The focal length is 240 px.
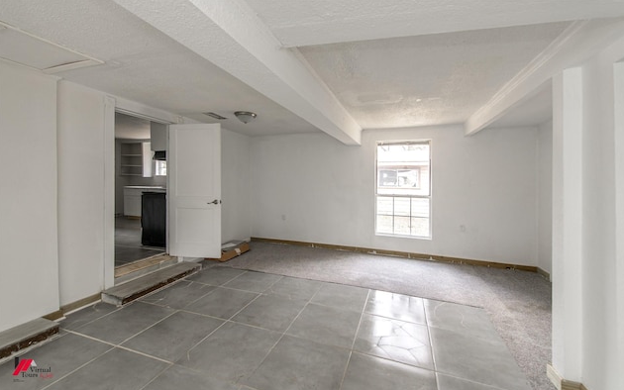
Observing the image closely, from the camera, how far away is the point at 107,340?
2060 mm

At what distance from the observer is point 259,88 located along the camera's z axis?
1871mm

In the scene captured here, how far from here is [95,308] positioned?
2587mm

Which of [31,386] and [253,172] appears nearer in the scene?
[31,386]

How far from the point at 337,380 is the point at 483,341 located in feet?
4.56

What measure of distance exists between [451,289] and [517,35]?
2.81 meters

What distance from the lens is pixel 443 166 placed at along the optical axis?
4235mm

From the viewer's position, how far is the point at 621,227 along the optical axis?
1.27 metres

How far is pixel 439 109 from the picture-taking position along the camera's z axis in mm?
3321

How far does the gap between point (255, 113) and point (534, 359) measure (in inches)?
159

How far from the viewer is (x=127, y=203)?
7.13 meters

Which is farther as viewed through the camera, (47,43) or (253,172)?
(253,172)

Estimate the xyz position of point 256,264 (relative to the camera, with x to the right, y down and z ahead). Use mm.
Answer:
(-941, 1173, 3990)

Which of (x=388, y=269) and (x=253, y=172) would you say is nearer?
(x=388, y=269)

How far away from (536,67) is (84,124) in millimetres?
4468

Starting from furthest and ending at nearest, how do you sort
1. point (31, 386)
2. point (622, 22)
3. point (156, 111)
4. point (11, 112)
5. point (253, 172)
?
point (253, 172) > point (156, 111) > point (11, 112) > point (31, 386) > point (622, 22)

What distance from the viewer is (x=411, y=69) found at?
2.17 m

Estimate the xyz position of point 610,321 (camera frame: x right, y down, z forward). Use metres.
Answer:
(1.64, 0.69, 1.31)

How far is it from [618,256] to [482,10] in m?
1.47

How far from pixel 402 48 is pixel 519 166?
3.36 metres

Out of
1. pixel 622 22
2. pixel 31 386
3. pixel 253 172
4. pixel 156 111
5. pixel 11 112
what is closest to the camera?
pixel 622 22

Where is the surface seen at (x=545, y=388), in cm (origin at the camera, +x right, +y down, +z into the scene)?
(156, 130, 159)

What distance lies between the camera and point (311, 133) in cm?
509
